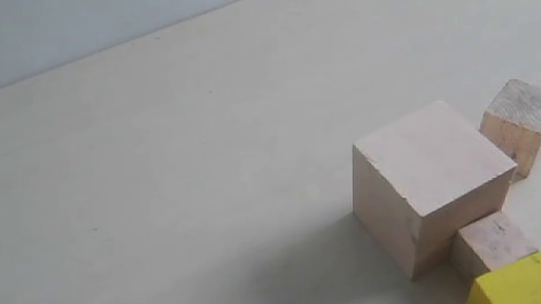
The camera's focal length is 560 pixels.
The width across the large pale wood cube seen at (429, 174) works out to 4.2 inches.
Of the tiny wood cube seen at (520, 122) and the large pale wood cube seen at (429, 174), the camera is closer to the large pale wood cube.
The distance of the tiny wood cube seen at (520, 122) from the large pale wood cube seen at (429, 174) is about 4.6 inches.
